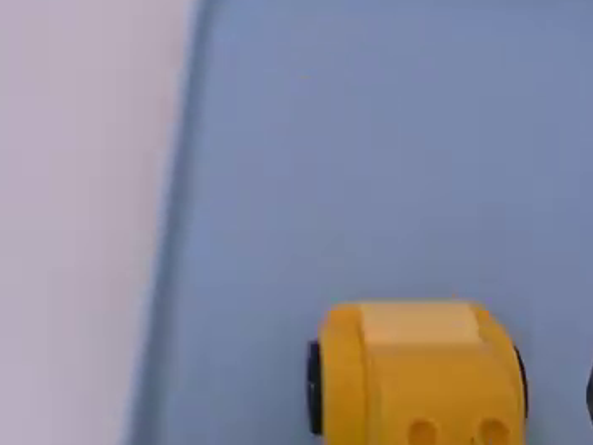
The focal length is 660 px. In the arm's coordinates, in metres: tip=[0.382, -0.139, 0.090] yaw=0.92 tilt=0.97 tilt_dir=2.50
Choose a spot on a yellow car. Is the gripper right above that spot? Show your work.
Yellow car: at (422, 408)
Going straight down, the gripper lands at: (278, 441)
Offset right in the picture ≈ 0.034 m
Offset up in the picture ≈ 0.003 m
Picture right, in the arm's axes = (cos(yaw), sin(yaw)) = (cos(0.92), sin(0.92)) = (0.606, 0.796)
Picture up, in the arm's axes = (-sin(yaw), cos(yaw)) = (-0.796, 0.606)
Move = offset right · picture right + offset up · picture up = 0.034 · (0.606, 0.796) + 0.003 · (-0.796, 0.606) = (0.018, 0.029) m
Target = tip + move = (0.382, -0.139) + (0.018, 0.029) = (0.400, -0.110) m
Distance to move = √(0.018² + 0.029²) = 0.034 m
Lined up (within 0.02 m)? 0.034 ≥ 0.02, so no
